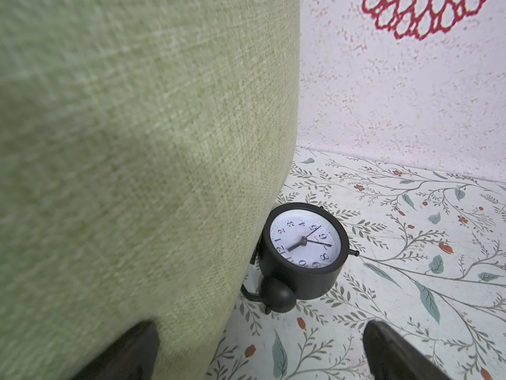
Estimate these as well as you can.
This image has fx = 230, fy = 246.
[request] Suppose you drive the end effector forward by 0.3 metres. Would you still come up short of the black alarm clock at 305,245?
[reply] No.
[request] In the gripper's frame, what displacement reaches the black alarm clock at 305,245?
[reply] The TCP reaches the black alarm clock at 305,245 after a tool-frame translation of 0.038 metres right, 0.050 metres down and 0.124 metres forward.
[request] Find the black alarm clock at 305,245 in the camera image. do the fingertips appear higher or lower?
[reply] In the camera image, the fingertips appear lower than the black alarm clock at 305,245.
